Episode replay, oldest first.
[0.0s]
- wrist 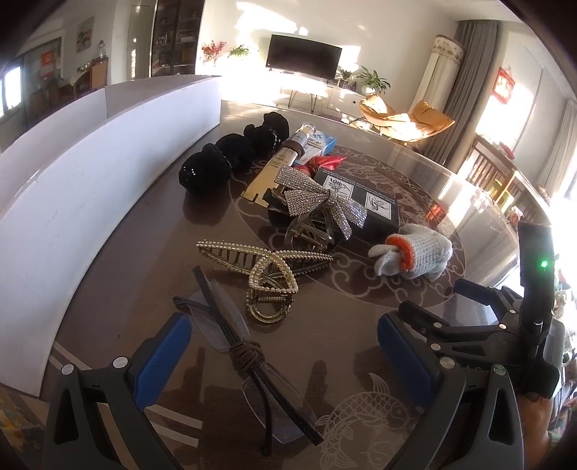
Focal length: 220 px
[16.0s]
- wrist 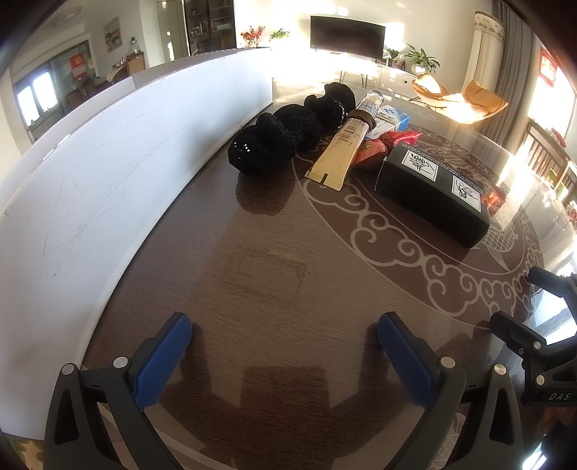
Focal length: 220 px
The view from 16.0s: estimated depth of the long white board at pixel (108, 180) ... 4.0 in
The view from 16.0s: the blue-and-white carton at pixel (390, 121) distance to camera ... 8.5 in
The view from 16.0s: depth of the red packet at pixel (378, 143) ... 6.5 in
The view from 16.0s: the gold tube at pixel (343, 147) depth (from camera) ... 6.8 in
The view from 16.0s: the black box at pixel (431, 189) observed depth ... 5.2 in
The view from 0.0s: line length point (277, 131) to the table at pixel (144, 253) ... 9.8 in
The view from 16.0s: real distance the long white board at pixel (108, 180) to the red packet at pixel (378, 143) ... 8.3 in
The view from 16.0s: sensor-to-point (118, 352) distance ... 4.0 in
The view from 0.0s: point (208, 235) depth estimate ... 7.0 in
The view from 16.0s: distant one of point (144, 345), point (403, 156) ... Point (403, 156)
